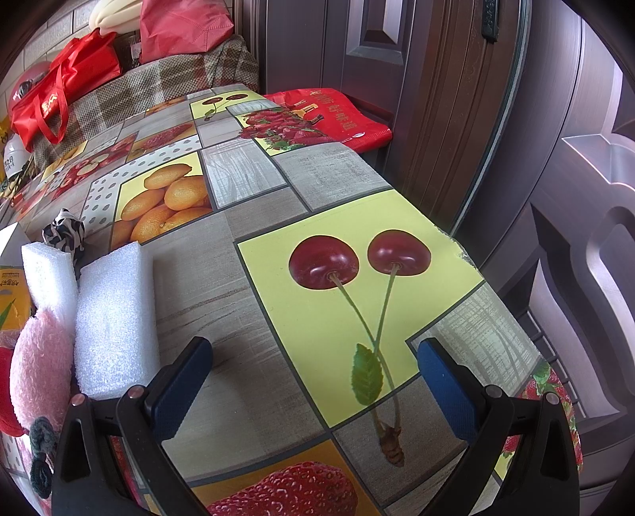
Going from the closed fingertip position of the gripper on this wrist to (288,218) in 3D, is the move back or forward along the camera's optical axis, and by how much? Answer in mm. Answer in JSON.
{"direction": "forward", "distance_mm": 31}

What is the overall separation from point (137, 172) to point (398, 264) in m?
0.281

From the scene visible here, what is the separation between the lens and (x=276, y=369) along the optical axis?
104 mm

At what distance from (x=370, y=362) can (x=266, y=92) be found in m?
0.731

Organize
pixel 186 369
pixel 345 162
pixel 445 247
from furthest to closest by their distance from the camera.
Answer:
1. pixel 345 162
2. pixel 445 247
3. pixel 186 369

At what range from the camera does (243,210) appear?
164mm

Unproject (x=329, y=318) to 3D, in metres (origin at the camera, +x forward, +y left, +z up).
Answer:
(0.120, -0.007, -0.025)

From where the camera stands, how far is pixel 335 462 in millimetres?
80

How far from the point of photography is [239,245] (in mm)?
147

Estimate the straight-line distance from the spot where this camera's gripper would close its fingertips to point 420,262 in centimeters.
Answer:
7.4

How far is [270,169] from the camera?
0.192 metres

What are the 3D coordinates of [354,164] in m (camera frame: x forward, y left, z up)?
(0.196, -0.034, 0.090)

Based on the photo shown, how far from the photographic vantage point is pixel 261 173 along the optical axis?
0.190 metres

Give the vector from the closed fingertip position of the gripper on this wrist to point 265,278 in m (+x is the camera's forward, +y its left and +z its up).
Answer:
(0.004, 0.028, 0.031)

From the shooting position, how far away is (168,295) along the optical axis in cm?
12.4

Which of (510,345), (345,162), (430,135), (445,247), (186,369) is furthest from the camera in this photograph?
(430,135)

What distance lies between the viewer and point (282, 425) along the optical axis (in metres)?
0.089

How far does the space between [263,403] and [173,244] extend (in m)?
0.118

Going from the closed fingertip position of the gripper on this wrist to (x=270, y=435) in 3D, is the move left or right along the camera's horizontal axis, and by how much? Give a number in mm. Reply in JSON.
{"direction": "left", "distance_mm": 20}

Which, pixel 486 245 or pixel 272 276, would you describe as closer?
pixel 272 276

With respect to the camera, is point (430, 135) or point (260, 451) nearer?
point (260, 451)

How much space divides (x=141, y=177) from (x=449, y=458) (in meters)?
0.335

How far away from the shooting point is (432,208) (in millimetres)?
302

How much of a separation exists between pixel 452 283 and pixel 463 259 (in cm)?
2.2

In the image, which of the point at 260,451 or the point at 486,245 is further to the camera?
the point at 486,245

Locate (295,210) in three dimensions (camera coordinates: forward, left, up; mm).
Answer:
(164, 13, 40)

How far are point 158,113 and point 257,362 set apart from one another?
1.672 ft
